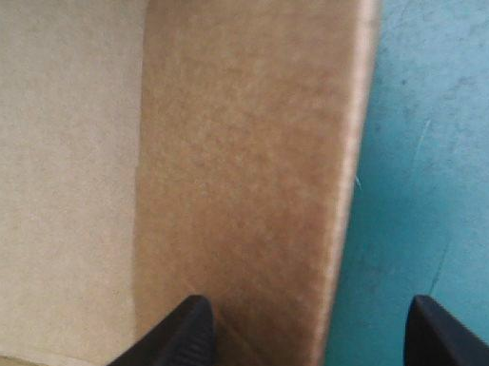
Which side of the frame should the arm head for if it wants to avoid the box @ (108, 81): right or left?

right

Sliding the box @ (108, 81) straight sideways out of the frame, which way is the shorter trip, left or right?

left

